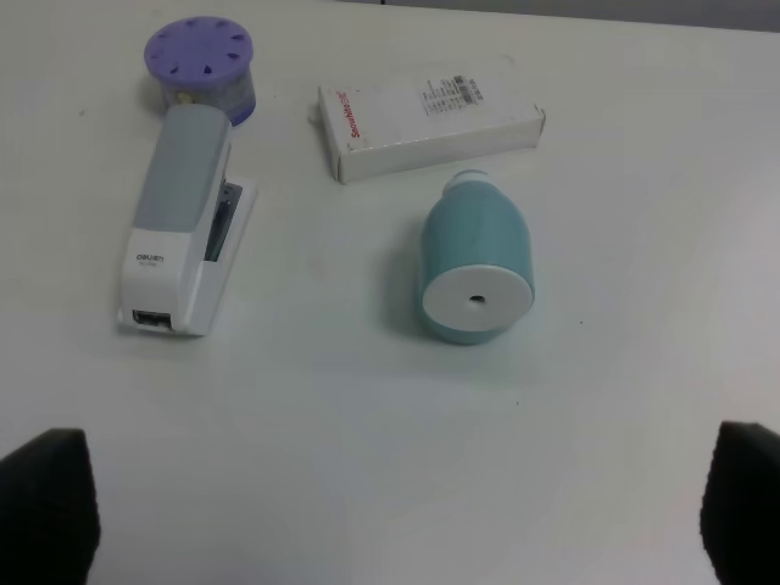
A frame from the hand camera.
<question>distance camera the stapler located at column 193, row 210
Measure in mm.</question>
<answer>417</answer>
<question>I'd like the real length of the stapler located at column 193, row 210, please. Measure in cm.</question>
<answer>14</answer>
